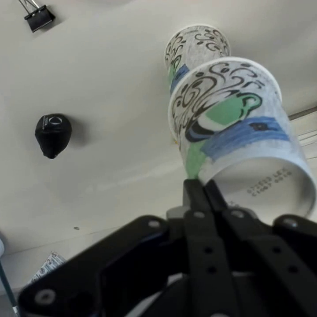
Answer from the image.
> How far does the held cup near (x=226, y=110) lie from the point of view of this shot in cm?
18.5
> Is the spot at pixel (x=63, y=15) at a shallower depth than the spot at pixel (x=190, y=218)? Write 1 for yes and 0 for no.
0
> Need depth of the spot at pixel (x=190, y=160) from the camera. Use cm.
18.4
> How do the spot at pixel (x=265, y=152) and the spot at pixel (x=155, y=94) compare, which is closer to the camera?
spot at pixel (x=265, y=152)
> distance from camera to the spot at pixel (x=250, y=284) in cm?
9.3
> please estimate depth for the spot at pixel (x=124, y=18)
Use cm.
40.5
